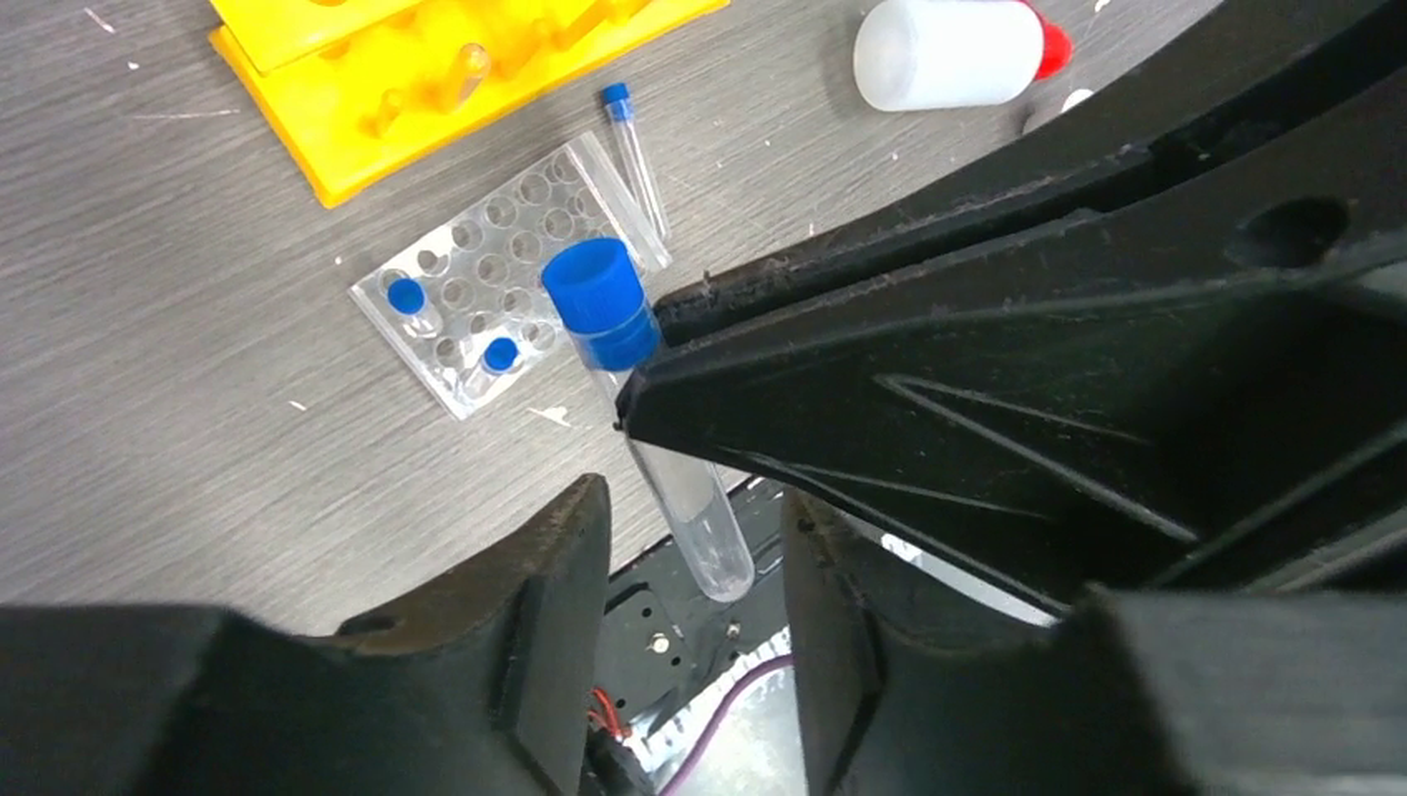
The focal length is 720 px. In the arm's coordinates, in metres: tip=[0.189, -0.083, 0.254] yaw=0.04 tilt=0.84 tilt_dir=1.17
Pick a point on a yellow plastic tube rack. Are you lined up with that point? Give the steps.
Yellow plastic tube rack: at (374, 75)
Going straight down, the gripper lands at: (691, 488)
Gap right in the image: about -0.049 m
Gap up in the image: about 0.137 m
Image right, in the arm's axes = (cos(yaw), sin(yaw)) = (cos(0.04), sin(0.04)) = (0.999, 0.040)
Image up, in the arm's axes = (-sin(yaw), cos(yaw)) = (-0.040, 0.999)
Move = gap right * image right + gap up * image up = -0.049 * (0.999, 0.040) + 0.137 * (-0.040, 0.999) = (-0.054, 0.135) m
Target = tip + move = (0.189, -0.083) + (-0.054, 0.135) = (0.135, 0.052) m
Length of the move = sqrt((-0.054)^2 + 0.135^2) = 0.145 m
Lined up (within 0.02 m)? 0.145 >= 0.02, so no
